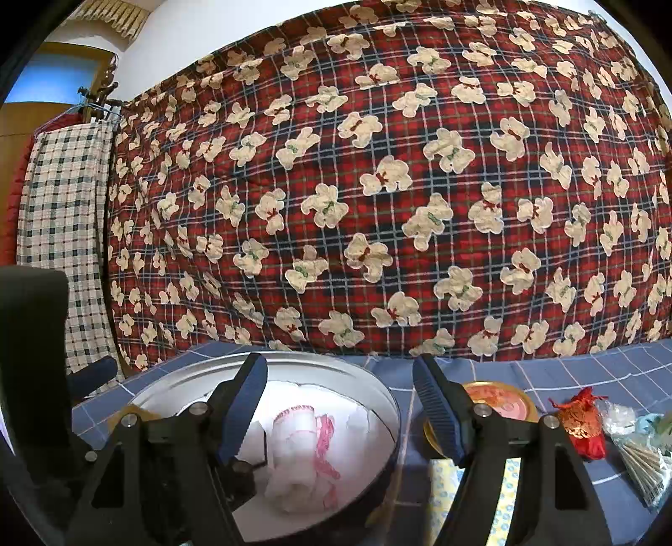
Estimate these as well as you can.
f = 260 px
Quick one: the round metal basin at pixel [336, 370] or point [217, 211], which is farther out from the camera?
Point [217, 211], I'd say.
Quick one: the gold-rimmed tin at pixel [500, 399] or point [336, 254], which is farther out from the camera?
Point [336, 254], I'd say.
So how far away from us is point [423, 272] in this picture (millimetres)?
369 millimetres or so.
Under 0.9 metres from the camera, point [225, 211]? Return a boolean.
true
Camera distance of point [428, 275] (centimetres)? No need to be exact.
37 centimetres or so.
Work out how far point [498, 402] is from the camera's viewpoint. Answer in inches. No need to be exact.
Maybe 8 inches.
